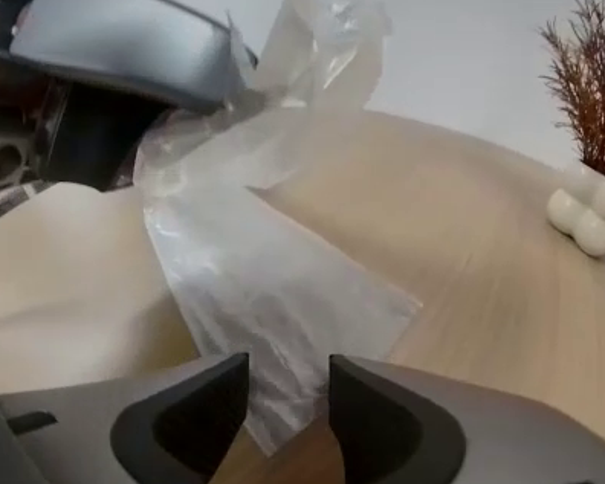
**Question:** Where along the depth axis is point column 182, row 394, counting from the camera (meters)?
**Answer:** 0.057 meters

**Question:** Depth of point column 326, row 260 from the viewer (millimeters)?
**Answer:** 152 millimeters

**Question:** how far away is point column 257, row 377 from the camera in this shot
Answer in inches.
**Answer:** 4.5 inches

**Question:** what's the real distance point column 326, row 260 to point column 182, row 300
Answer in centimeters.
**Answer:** 9.7 centimeters

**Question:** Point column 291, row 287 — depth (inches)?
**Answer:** 5.4 inches

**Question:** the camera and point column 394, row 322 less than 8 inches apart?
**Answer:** Yes

